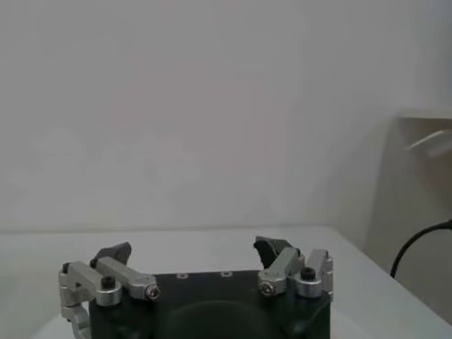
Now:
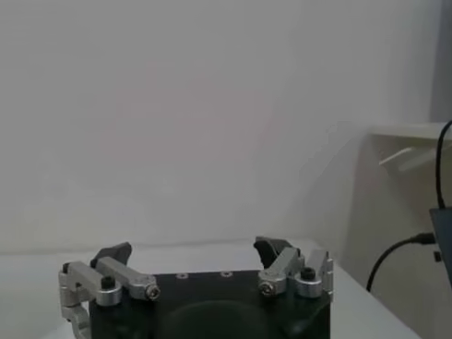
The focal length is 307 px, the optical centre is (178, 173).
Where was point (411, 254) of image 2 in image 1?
[440, 240]
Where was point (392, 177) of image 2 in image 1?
[421, 162]
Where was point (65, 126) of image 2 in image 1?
[84, 106]
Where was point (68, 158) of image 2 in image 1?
[87, 138]
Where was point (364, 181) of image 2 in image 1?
[390, 166]
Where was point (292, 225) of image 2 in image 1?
[313, 210]
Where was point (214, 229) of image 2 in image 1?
[232, 212]
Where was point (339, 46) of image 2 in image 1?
[369, 22]
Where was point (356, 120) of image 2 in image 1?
[384, 102]
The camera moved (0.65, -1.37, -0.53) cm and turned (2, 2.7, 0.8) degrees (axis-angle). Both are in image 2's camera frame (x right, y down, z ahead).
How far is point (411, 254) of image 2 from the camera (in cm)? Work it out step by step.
In image 1: (440, 240)
Lens distortion: small
With the camera's turn undone = (440, 240) rotated by (-2, -2.7, -0.8) degrees = (419, 245)
Shift in y = 245 − 254 = -9 px, too small to triangulate
Depth by eye ≈ 54.6 cm
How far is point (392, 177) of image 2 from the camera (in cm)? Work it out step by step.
In image 1: (421, 162)
Lens distortion: small
With the camera's turn undone = (421, 162) rotated by (-2, -2.7, -0.8) degrees = (398, 170)
Shift in y = 170 − 177 = -7 px, too small to triangulate
Depth by eye ≈ 55.6 cm
